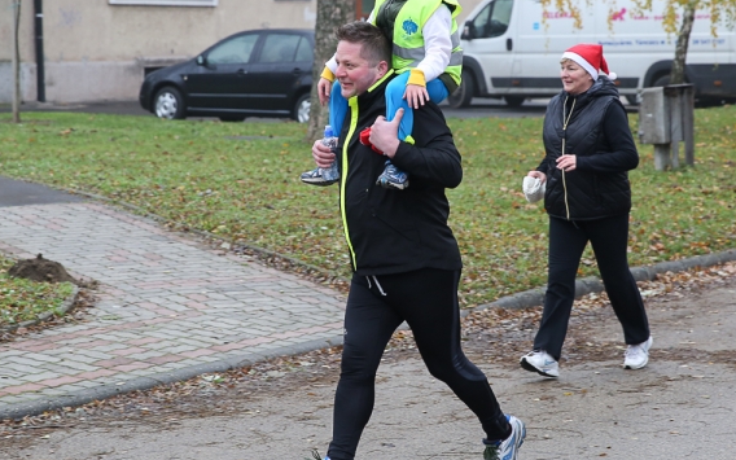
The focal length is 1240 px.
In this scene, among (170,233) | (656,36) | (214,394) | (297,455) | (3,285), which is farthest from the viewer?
(656,36)

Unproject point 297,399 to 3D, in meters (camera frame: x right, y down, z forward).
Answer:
(-0.37, 0.89, 6.52)

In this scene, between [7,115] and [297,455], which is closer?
[297,455]

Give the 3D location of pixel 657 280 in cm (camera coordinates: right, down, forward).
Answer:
(227, 40, 966)

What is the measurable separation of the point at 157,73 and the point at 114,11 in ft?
18.9

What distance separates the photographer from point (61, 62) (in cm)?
2619

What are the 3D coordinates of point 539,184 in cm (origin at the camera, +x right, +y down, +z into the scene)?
(95, -25, 681)

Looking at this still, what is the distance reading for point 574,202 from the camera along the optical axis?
22.1ft

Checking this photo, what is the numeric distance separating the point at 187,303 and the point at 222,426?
2.55 m

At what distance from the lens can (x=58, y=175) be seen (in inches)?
517

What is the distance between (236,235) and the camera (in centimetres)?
1052

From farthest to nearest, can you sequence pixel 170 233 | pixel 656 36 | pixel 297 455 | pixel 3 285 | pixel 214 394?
pixel 656 36 > pixel 170 233 > pixel 3 285 > pixel 214 394 > pixel 297 455

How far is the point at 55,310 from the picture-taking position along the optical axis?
7941mm

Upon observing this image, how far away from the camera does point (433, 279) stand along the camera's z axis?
464 cm

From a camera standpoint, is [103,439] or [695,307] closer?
[103,439]

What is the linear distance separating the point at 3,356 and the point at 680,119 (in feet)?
30.6

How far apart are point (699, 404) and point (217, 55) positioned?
16378 millimetres

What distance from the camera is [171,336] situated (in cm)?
766

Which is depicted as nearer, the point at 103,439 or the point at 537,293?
the point at 103,439

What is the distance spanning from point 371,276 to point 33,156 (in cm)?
1083

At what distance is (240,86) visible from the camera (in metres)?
21.2

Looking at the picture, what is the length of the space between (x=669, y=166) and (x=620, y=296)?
7827 mm

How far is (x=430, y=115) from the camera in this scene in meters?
4.66
